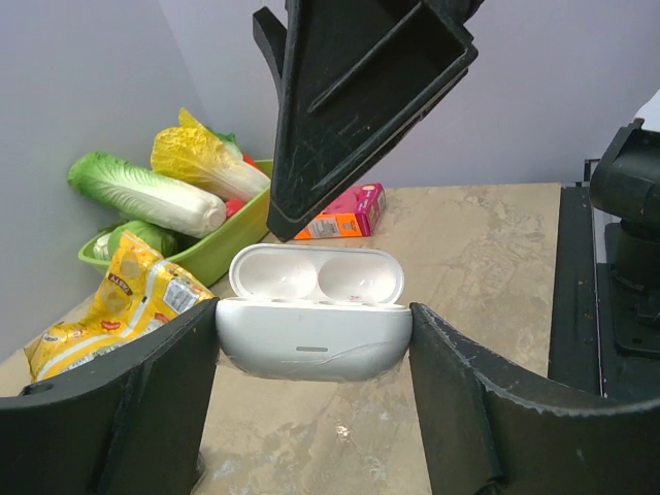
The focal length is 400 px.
Input: Give the depth of pixel x=254, y=399 relative to the camera.
Output: 40 cm
Input: I want to know how far pixel x=501, y=176 is from pixel x=417, y=151.
Output: 15 cm
Input: What's the camera depth reading for pixel x=501, y=176?
Output: 68 cm
Input: Depth to pixel x=377, y=316, please.
Output: 13 cm
Input: camera to pixel x=417, y=151 distance pls
Output: 71 cm
Input: quick q: pixel x=518, y=34 under 100 cm from the cam?
Output: yes
Input: Estimate depth: pixel x=169, y=451.
Output: 10 cm
